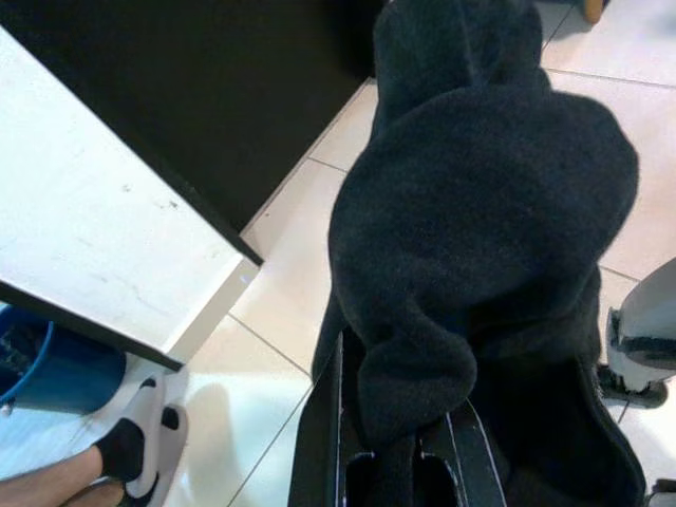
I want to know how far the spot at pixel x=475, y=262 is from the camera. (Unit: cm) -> 6.9
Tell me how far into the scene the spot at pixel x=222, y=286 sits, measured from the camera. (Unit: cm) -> 112.3
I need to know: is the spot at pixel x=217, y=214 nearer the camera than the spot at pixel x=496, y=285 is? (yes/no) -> no
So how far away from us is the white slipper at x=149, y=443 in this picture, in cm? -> 93.5
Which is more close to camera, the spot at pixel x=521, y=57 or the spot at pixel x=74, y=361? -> spot at pixel x=521, y=57
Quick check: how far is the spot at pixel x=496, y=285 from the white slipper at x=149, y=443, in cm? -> 106.1
